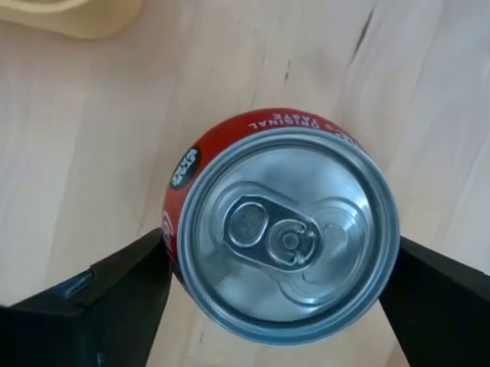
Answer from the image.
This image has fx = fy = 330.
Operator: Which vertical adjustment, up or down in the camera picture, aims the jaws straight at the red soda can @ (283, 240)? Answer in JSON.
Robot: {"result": "up"}
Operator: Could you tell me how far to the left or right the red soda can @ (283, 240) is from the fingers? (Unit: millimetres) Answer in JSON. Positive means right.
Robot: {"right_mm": 4}
